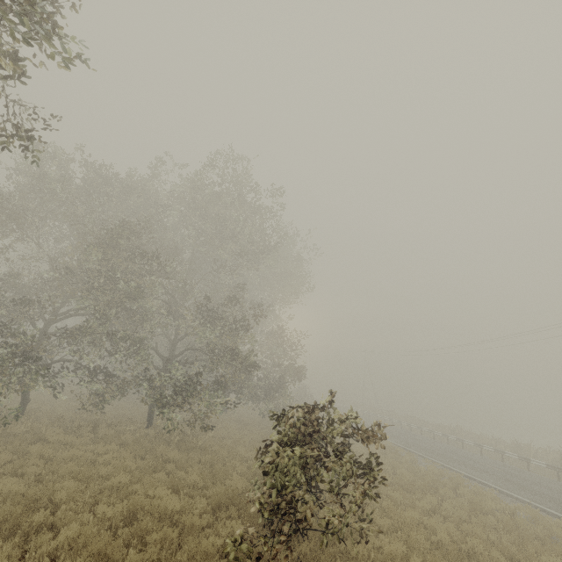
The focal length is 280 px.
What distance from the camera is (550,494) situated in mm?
14195

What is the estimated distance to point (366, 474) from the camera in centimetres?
691

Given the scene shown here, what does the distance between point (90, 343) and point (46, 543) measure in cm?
1018

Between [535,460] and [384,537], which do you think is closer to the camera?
[384,537]

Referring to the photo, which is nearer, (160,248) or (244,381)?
(160,248)

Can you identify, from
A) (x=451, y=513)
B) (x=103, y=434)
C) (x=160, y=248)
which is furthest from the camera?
(x=160, y=248)

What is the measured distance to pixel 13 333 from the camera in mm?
11055

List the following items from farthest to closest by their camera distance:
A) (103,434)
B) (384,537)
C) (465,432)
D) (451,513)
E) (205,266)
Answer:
1. (465,432)
2. (205,266)
3. (103,434)
4. (451,513)
5. (384,537)

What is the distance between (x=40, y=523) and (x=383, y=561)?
7.94 metres

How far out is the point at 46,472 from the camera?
29.1ft

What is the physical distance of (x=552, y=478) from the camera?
62.3ft

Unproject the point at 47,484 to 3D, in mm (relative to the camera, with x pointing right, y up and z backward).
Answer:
(-6330, -5519, -7629)

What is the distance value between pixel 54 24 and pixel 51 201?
44.7 ft

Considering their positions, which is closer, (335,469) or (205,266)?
(335,469)

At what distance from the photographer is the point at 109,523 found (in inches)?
269

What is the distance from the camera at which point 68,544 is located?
5988mm

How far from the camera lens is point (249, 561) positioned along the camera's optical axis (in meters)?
5.49

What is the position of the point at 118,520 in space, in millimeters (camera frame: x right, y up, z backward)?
(-3963, -5821, -6836)

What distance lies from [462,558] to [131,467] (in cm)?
1053

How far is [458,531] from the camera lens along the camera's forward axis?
27.9 ft

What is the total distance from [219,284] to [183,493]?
14.8 m

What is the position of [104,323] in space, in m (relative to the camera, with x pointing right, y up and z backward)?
(-8.32, -2.00, -13.22)
